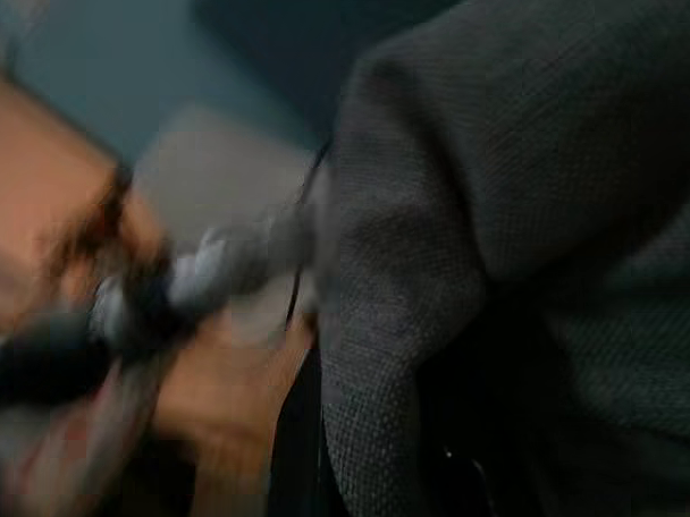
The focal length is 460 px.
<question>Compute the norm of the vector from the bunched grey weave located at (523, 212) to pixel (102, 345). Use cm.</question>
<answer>29.9 centimetres</answer>
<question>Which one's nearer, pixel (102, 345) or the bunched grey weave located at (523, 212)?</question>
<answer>the bunched grey weave located at (523, 212)</answer>
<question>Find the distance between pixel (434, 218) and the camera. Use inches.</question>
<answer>2.7 inches</answer>
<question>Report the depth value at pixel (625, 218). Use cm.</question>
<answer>6.5 centimetres</answer>
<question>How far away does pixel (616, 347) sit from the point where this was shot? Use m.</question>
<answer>0.073 metres</answer>
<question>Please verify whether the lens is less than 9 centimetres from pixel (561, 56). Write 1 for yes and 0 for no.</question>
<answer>1</answer>
